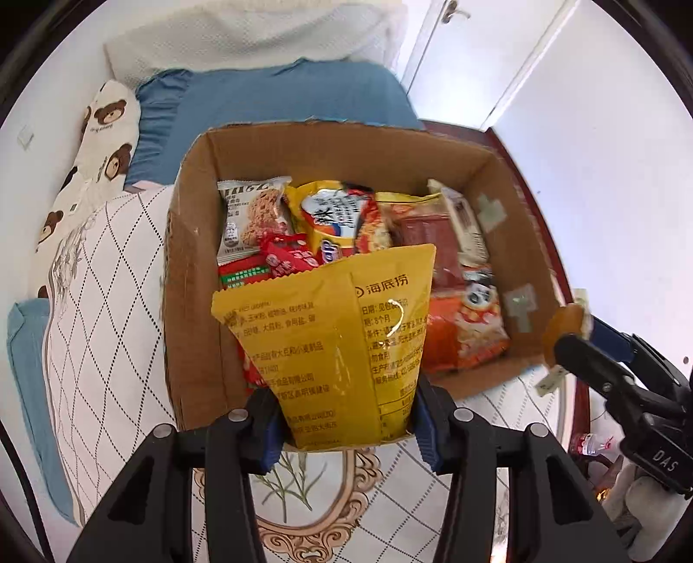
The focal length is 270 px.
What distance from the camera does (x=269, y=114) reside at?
81.0 centimetres

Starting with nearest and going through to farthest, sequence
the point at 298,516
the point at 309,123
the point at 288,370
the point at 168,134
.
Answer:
the point at 288,370 → the point at 309,123 → the point at 298,516 → the point at 168,134

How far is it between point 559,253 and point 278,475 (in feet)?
6.390

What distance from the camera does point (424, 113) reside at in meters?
1.539

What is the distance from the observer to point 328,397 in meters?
0.082

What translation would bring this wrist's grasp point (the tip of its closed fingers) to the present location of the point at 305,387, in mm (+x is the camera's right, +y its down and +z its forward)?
(-14, -4, -49)

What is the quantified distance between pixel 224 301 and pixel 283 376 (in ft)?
0.100

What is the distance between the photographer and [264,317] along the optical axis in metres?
0.076

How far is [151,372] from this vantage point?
23.9cm

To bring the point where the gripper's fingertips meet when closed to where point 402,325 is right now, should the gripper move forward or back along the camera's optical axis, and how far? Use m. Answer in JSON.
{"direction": "back", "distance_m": 0.052}

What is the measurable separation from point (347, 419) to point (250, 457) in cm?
3.6

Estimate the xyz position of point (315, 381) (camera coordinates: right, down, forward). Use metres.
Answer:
(-0.011, 0.028, 0.081)

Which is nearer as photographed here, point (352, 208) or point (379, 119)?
point (352, 208)

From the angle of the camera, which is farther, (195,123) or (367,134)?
(195,123)

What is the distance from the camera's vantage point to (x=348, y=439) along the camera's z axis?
87mm

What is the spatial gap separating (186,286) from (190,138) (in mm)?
956

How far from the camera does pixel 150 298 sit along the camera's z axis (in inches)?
9.83

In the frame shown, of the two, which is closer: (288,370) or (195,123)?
(288,370)

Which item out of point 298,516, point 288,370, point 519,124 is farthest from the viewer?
point 519,124

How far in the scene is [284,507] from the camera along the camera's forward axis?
23.7cm

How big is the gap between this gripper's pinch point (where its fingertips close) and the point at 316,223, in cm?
14.7

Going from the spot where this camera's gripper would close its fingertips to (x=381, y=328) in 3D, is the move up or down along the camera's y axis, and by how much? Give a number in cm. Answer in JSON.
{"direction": "up", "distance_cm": 2.5}

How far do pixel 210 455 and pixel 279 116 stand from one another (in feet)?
3.484

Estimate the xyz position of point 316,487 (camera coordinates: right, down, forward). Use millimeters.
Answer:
(-38, 225, 249)

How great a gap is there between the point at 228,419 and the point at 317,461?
23.6 cm

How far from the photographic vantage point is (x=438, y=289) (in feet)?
0.789

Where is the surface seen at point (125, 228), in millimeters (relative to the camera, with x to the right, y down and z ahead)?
(-298, -87, 254)
